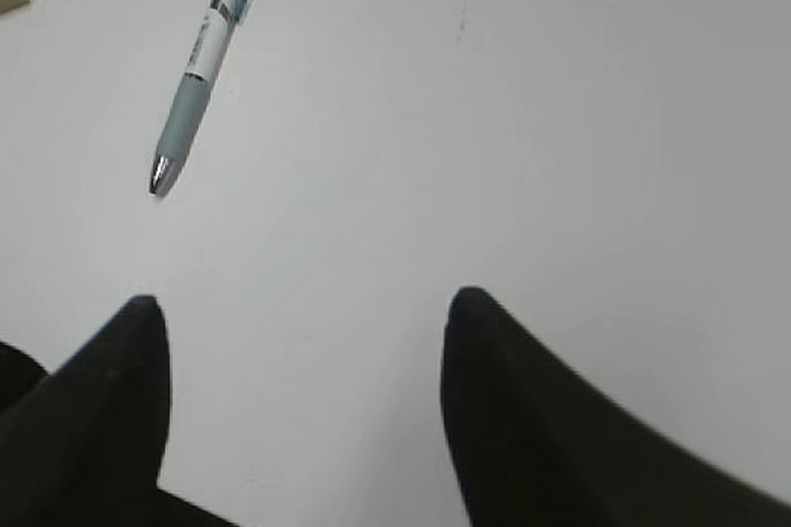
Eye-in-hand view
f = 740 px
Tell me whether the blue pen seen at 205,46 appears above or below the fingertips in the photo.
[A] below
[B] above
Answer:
B
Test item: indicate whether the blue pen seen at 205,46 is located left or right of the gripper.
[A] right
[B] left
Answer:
B
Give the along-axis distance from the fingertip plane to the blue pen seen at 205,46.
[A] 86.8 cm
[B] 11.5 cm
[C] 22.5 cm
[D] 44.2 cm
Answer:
C
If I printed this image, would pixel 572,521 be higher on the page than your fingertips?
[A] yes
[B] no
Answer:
B
